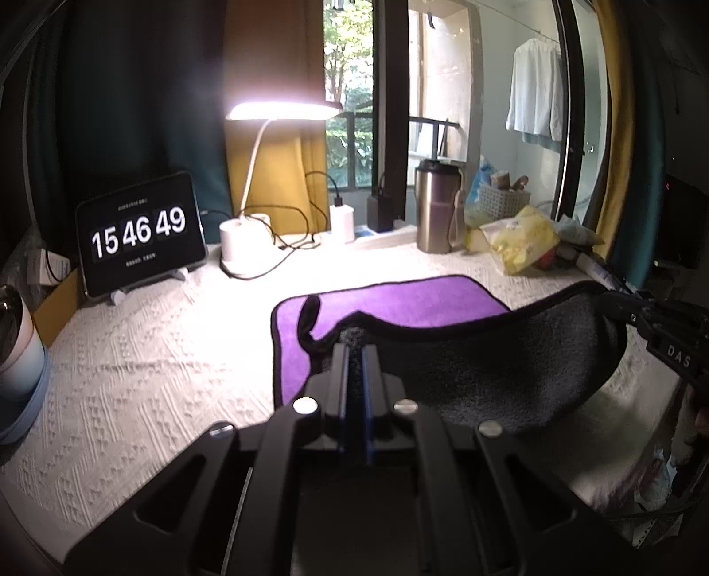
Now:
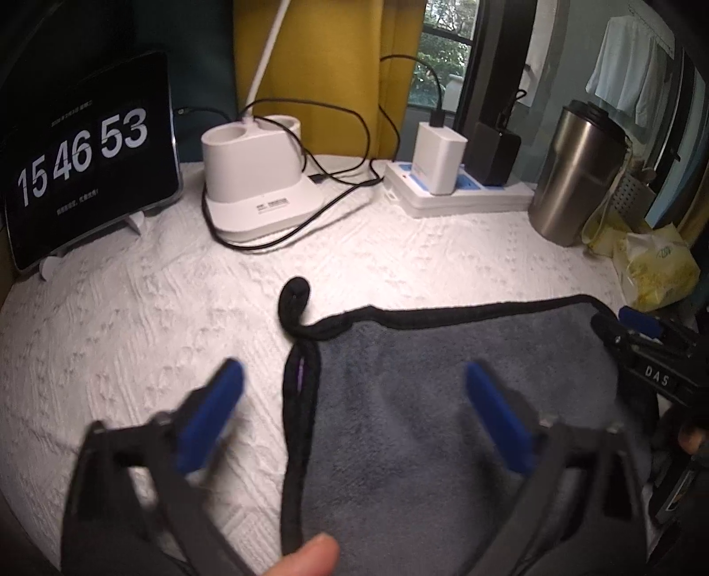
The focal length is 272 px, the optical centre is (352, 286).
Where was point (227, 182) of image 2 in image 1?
[234, 250]
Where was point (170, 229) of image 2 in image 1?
[204, 275]
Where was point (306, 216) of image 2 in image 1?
[277, 264]
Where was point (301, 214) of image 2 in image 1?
[274, 263]
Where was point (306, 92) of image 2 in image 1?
[270, 200]
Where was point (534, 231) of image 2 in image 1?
[419, 251]
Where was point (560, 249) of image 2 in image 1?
[438, 256]
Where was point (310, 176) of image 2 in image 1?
[279, 247]
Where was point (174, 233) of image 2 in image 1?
[208, 277]
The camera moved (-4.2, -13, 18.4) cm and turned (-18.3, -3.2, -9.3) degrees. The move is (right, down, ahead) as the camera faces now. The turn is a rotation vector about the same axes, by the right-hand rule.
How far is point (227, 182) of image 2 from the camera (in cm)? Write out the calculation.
In image 1: (234, 250)
Lens distortion: too large to triangulate
Depth ≈ 20.3 cm
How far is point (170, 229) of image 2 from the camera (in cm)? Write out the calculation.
In image 1: (204, 275)
Lens distortion: too large to triangulate
Depth ≈ 20.1 cm
